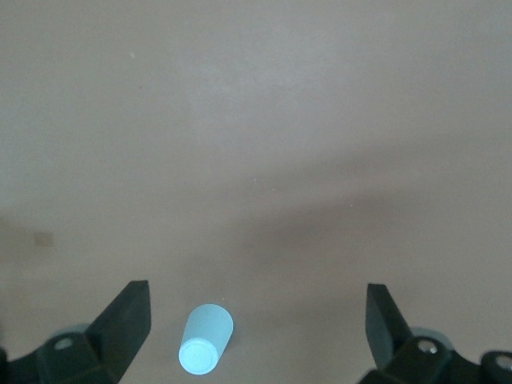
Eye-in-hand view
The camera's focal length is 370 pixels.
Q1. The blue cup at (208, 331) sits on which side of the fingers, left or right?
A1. left

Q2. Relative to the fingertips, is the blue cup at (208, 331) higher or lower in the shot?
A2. lower

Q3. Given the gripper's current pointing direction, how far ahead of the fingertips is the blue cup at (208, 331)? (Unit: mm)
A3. 343 mm

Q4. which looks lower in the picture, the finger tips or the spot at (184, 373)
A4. the spot at (184, 373)

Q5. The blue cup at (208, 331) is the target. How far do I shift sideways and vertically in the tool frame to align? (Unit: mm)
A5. left 98 mm, down 234 mm

